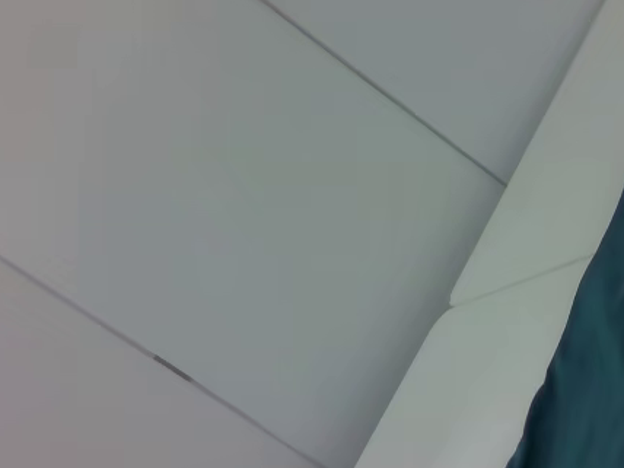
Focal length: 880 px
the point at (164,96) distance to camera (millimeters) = 1012
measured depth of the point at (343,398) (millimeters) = 1018
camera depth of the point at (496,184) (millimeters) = 1108
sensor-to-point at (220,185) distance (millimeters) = 1015
